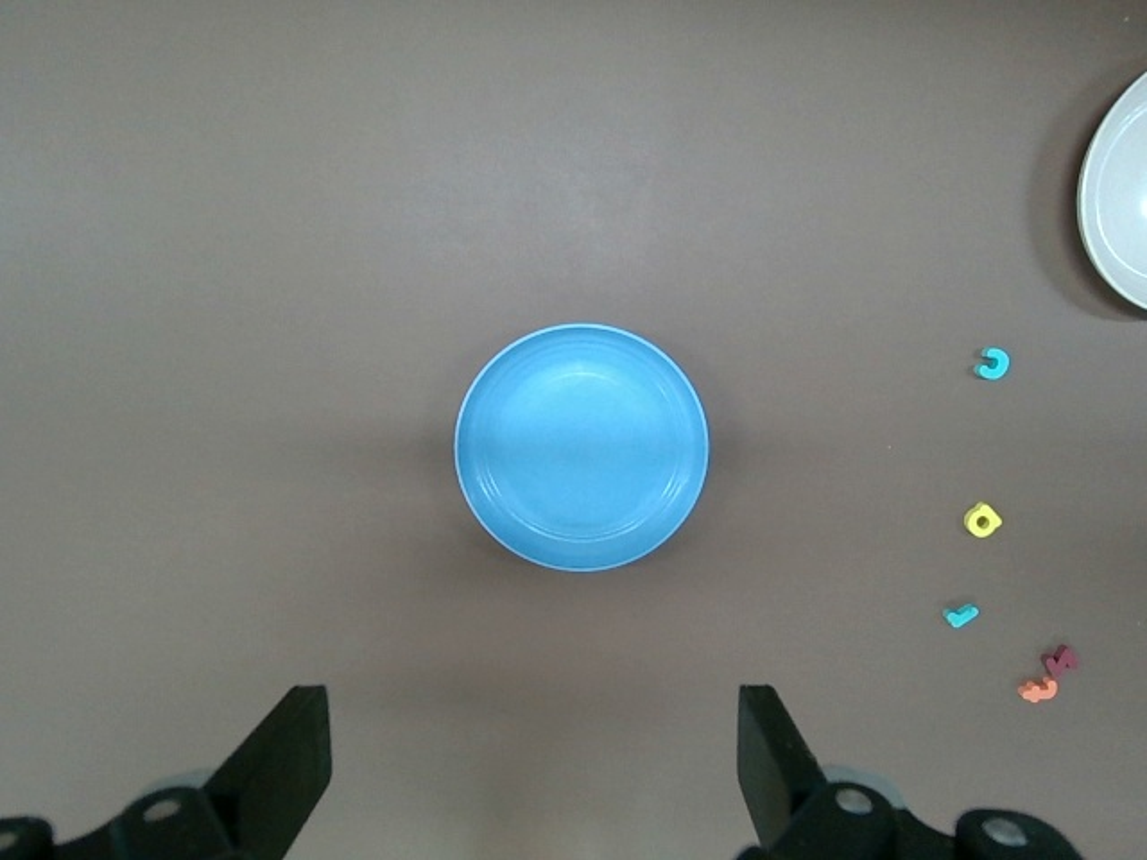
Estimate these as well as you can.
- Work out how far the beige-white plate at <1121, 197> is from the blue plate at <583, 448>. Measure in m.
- 0.459 meters
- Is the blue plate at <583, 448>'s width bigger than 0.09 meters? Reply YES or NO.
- YES
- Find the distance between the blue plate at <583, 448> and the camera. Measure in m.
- 0.563 meters
